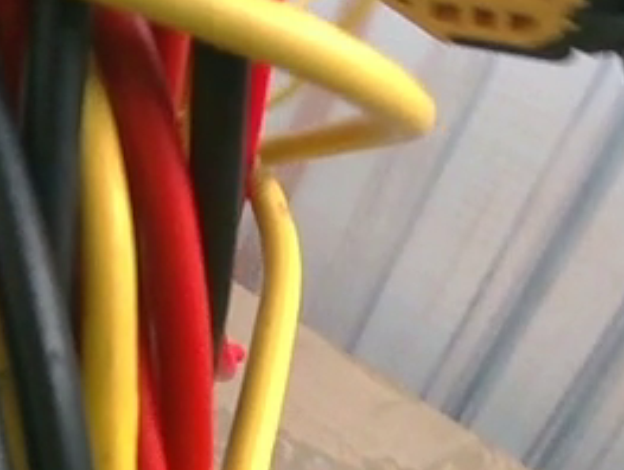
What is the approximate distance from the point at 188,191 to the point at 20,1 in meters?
0.018

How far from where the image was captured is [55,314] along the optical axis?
5.3cm

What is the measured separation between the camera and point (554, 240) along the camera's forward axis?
770 millimetres

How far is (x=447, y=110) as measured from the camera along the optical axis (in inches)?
30.73

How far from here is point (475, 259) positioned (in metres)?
0.797

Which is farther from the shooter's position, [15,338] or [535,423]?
[535,423]

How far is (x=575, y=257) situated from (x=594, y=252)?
0.014 meters

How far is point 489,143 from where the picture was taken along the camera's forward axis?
30.46 inches

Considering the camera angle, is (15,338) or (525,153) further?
(525,153)

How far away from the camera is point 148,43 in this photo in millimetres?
59

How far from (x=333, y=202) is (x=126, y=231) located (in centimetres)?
77.8

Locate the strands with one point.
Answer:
(69, 229)

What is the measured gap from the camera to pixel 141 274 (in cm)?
6.3

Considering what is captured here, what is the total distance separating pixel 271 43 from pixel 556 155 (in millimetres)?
729

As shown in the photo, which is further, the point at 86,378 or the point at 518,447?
the point at 518,447

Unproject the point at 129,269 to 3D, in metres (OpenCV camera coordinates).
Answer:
(-0.012, 0.002, 0.060)

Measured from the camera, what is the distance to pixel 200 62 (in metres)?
0.062

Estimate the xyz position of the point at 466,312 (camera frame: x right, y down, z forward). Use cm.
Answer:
(12.4, 6.3, 80.8)
